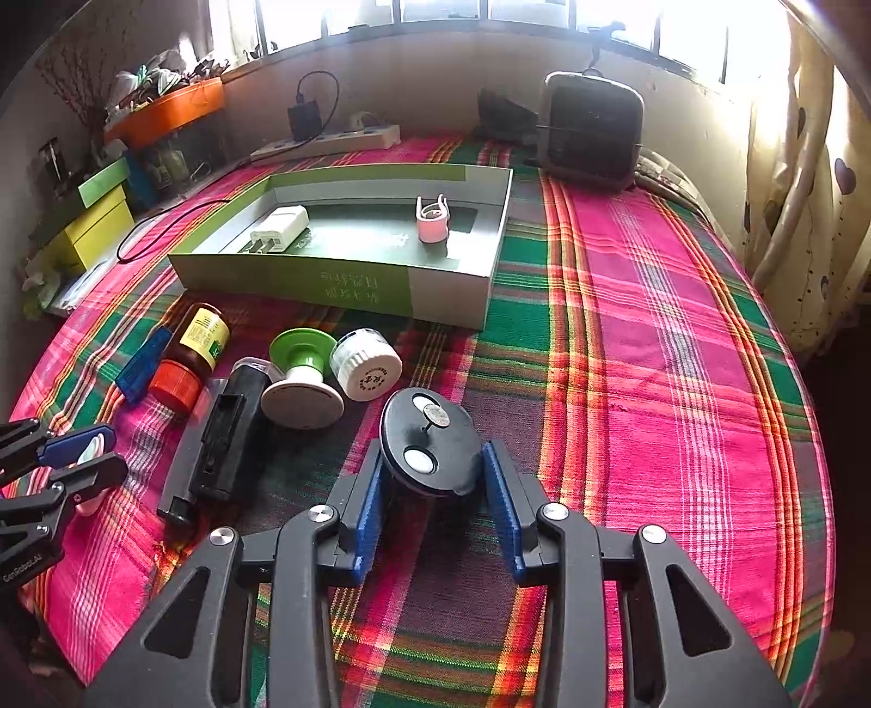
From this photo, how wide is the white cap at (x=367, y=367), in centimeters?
Somewhere near 3 centimeters.

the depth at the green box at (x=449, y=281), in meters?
I'd estimate 0.15 meters.

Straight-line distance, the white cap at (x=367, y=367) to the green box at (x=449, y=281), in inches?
About 2 inches apart.

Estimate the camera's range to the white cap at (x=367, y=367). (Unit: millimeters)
Roughly 132 millimeters from the viewpoint.

